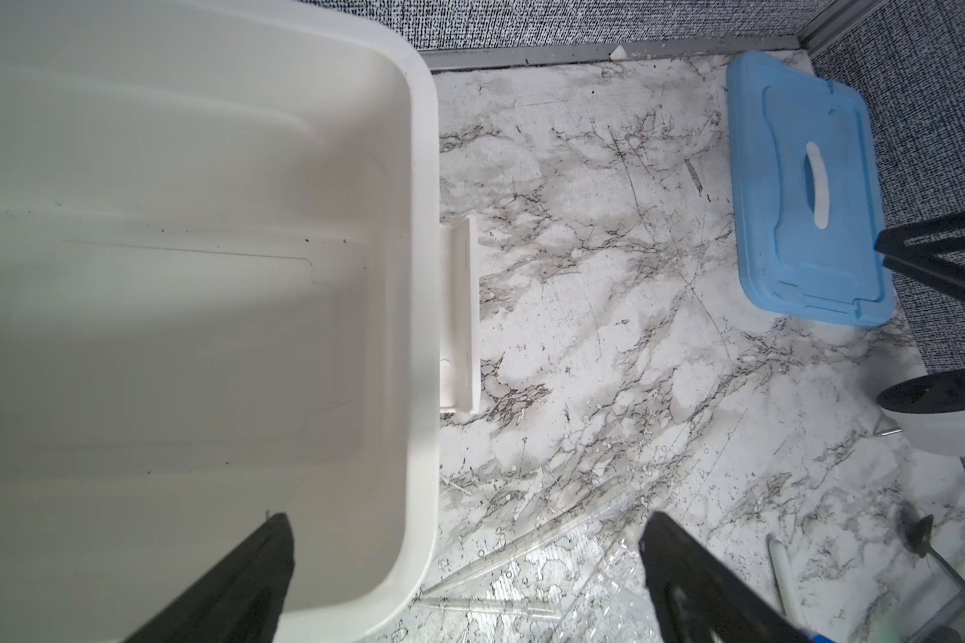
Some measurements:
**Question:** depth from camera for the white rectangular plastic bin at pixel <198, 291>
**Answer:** Around 28 centimeters.

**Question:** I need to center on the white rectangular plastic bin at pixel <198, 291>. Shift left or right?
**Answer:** Left, I think.

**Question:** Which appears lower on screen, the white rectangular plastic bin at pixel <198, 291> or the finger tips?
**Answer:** The finger tips are lower in the photo.

